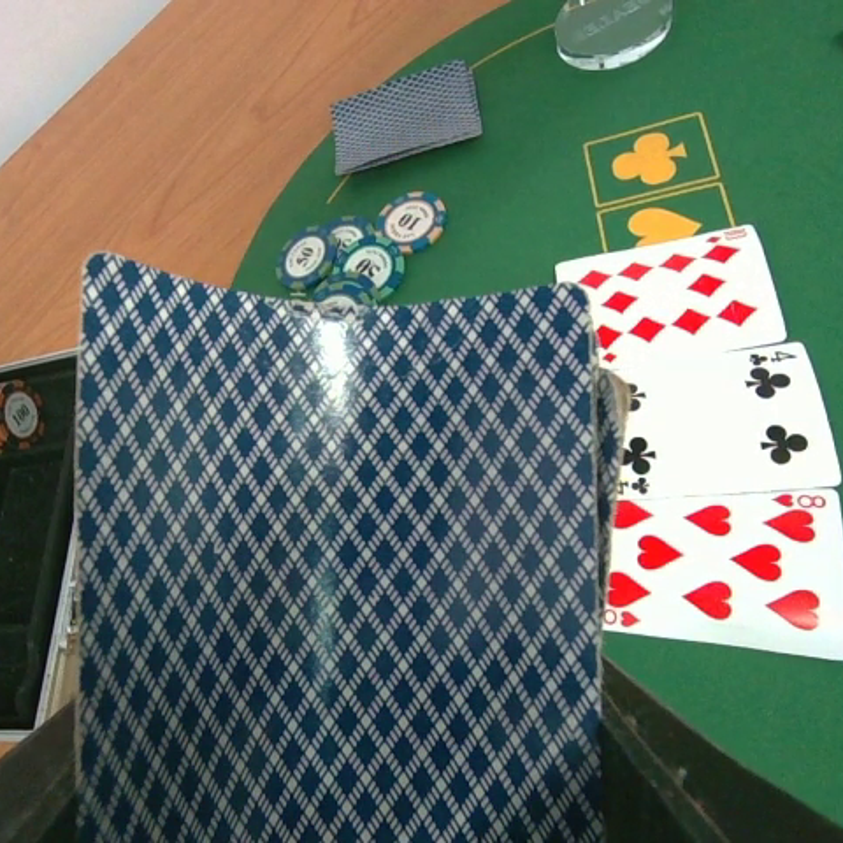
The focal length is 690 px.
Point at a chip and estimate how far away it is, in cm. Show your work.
Position in the image: (413, 220)
Endpoints: (394, 239), (436, 197)
Size in the image = √((436 − 394)² + (239 − 197)²) = 59 px
True size ≈ 3.3 cm
Distance = focal length × true size ÷ size in the image = 690 × 3.3 ÷ 59 = 38.6 cm
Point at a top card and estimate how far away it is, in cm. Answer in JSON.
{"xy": [698, 294], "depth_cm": 29.3}
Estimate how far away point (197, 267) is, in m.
0.428
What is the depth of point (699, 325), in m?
0.288
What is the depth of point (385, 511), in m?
0.071
